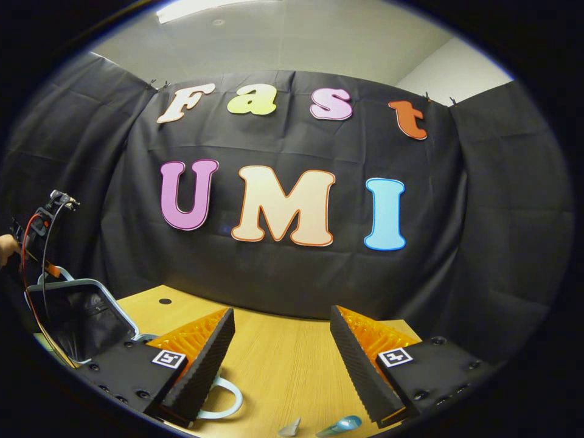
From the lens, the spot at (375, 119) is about 76 centimetres away.
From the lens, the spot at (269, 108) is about 78 centimetres away.
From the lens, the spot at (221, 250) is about 72 centimetres away.
